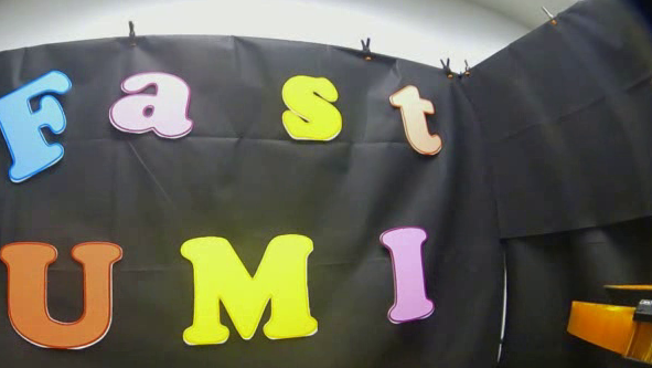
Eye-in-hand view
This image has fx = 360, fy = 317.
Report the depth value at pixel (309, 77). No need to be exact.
Pixel (309, 77) sits about 0.99 m away.
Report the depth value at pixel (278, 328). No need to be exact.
Pixel (278, 328) sits about 0.74 m away.
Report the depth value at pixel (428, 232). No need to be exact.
Pixel (428, 232) sits about 1.02 m away.
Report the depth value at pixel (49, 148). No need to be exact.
Pixel (49, 148) sits about 0.64 m away.
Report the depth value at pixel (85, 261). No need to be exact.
Pixel (85, 261) sits about 0.60 m away.
